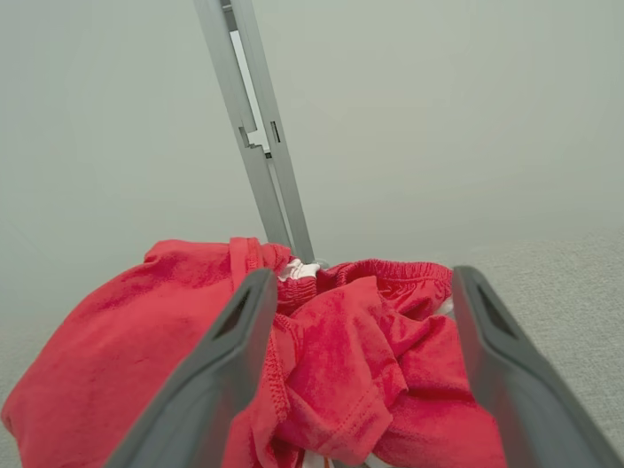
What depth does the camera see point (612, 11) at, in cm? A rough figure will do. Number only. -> 59
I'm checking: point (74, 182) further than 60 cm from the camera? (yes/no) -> Yes.
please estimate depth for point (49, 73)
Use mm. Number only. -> 745
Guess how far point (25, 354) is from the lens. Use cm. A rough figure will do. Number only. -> 46
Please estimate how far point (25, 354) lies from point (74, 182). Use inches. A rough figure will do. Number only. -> 17
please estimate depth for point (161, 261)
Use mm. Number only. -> 266
